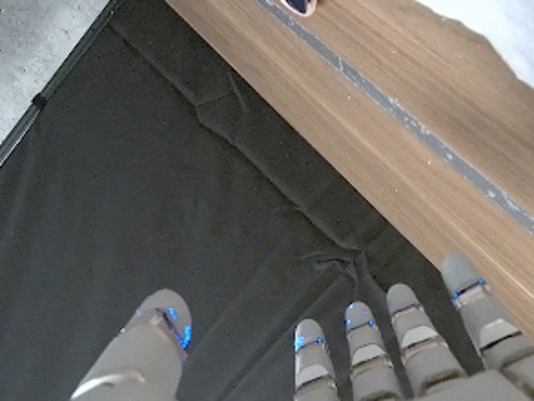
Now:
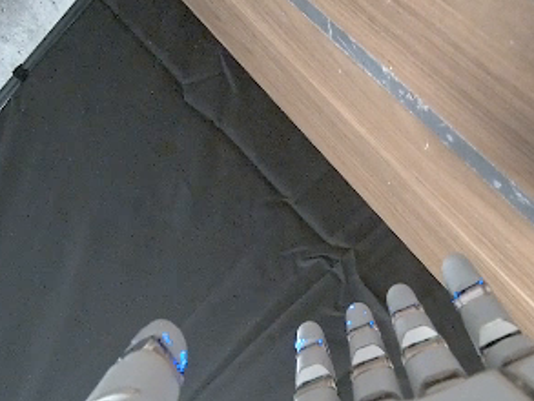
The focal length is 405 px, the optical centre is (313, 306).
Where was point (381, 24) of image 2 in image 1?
[388, 67]
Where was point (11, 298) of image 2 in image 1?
[45, 313]
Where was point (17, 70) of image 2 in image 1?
[35, 98]
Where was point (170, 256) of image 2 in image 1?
[193, 266]
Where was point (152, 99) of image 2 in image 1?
[166, 120]
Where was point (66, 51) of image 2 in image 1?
[81, 78]
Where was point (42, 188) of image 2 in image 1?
[67, 209]
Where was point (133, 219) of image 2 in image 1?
[156, 234]
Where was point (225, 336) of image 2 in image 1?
[248, 337]
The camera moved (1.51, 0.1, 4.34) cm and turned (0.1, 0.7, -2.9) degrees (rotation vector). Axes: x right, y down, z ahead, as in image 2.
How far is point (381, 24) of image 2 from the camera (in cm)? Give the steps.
Match in image 1: (388, 67)
Lens distortion: small, but non-square pixels can throw off triangulation
Depth ≈ 21.7 cm
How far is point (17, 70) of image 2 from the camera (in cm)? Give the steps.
Match in image 1: (35, 98)
Lens distortion: small, but non-square pixels can throw off triangulation
Depth ≈ 84.0 cm
